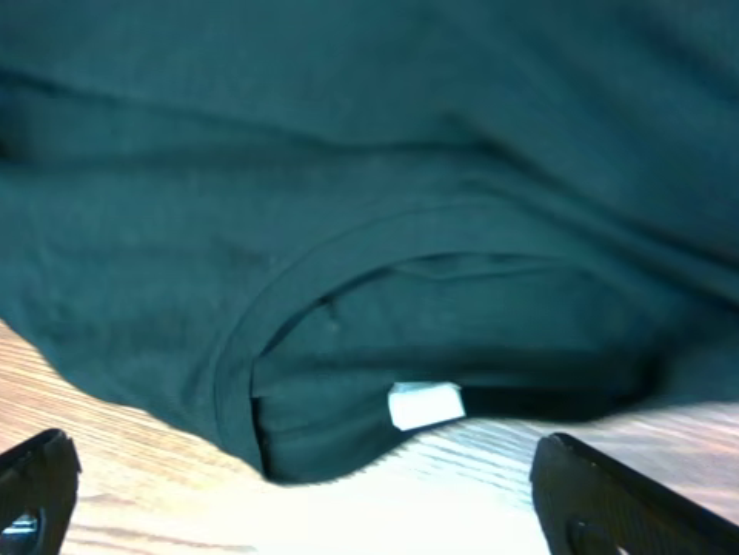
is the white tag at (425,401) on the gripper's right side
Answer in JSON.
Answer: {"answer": true}
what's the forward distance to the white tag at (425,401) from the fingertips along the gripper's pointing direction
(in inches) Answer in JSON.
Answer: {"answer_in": 4}
